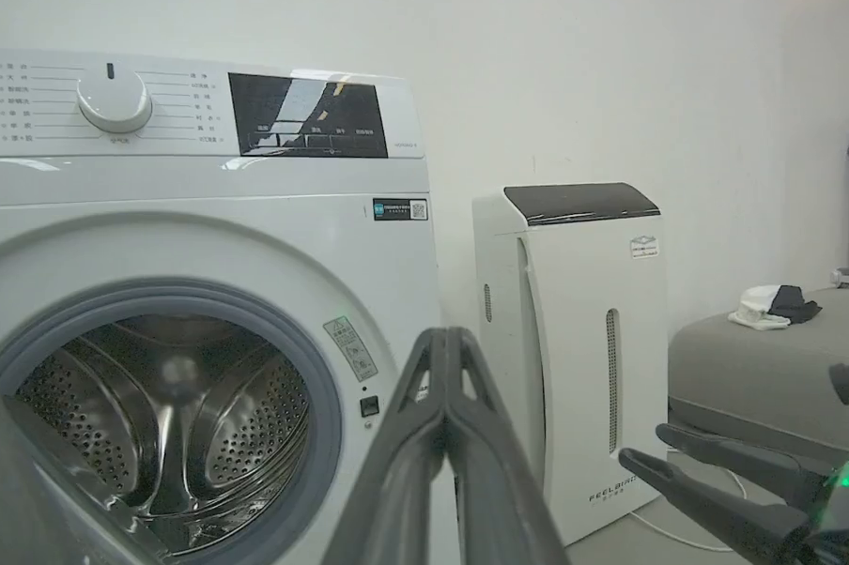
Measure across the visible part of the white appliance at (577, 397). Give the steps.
Physical span ~ 74.5 cm
Edges: (565, 185), (586, 535)
Span in the image = sqrt((586 - 565)**2 + (535 - 185)**2) = 351 px
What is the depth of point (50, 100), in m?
0.377
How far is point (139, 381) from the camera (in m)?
0.741
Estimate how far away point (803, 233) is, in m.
1.832
